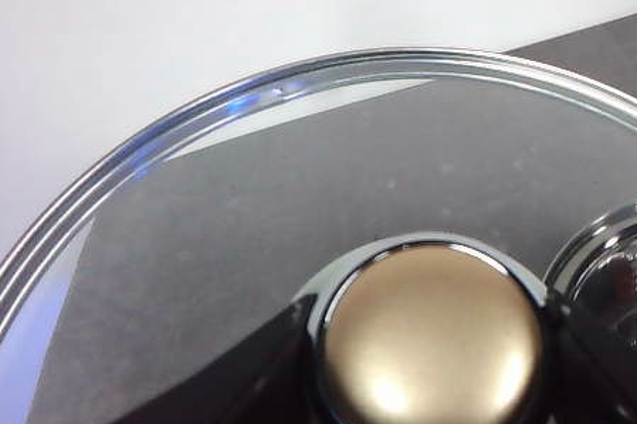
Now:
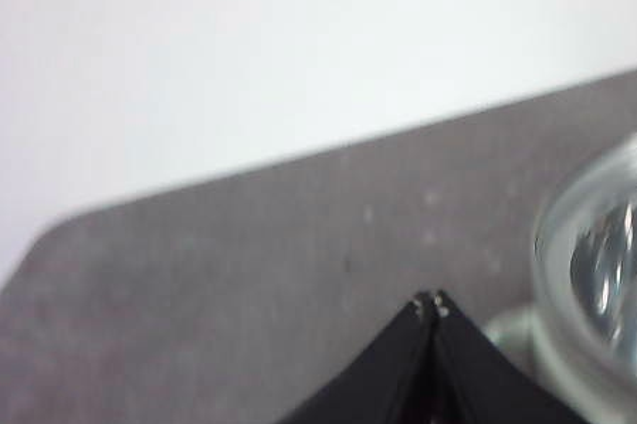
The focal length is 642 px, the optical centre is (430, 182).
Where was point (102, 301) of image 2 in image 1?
[175, 263]
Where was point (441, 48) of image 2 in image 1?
[457, 3]
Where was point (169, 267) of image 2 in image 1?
[226, 230]
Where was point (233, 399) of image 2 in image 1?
hidden
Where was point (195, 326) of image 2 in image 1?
[258, 293]
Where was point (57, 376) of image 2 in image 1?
[152, 337]
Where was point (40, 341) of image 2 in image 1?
[130, 302]
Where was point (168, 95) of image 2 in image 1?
[203, 61]
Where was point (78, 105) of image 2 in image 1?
[123, 74]
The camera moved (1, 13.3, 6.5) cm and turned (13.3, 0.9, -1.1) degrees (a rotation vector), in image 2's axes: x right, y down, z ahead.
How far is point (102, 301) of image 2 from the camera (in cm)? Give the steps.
Match in image 1: (175, 263)
Lens distortion: small
Without the rotation = (175, 263) rotated by (-13.3, -0.9, 1.1) degrees = (145, 418)
Disparity in y = 418 − 301 = 117 px
Pixels from centre = 418 − 182 = 236 px
Depth = (focal length × move down − pixels from centre × move ahead) ÷ disparity = (642 × 13.3 − 236 × 6.5) ÷ 117 = (8538.6 − 1534) ÷ 117 = 7004.6 ÷ 117 = 59.9 cm
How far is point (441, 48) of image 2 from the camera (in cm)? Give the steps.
Match in image 1: (457, 3)
Lens distortion: small
Without the rotation = (457, 3) rotated by (-13.3, -0.9, 1.1) degrees = (448, 157)
Disparity in y = 157 − 48 = 109 px
Pixels from centre = 157 − 182 = -25 px
Depth = (focal length × move down − pixels from centre × move ahead) ÷ disparity = (642 × 13.3 − (-25) × 6.5) ÷ 109 = (8538.6 − (-162.5)) ÷ 109 = 8701.1 ÷ 109 = 79.8 cm
